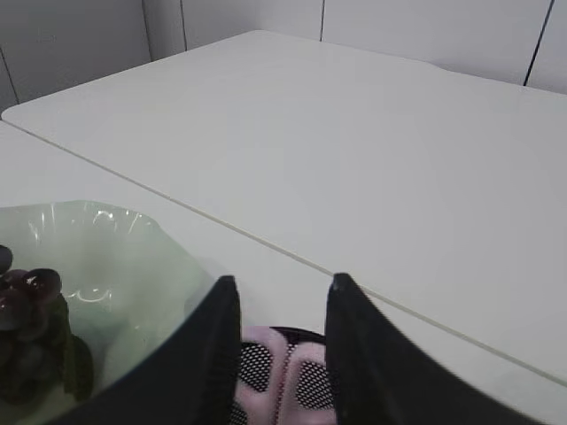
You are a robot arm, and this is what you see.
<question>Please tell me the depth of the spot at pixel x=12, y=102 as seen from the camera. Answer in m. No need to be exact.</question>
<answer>0.96 m</answer>
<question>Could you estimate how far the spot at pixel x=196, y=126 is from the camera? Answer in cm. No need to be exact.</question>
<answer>58 cm</answer>
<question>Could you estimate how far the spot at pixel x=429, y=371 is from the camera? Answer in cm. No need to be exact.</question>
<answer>7 cm</answer>
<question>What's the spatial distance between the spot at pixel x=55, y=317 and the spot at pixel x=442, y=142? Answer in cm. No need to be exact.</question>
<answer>46 cm</answer>
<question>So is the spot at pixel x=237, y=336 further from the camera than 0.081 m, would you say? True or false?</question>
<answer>True</answer>
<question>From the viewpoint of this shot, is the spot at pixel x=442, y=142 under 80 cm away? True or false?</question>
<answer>True</answer>
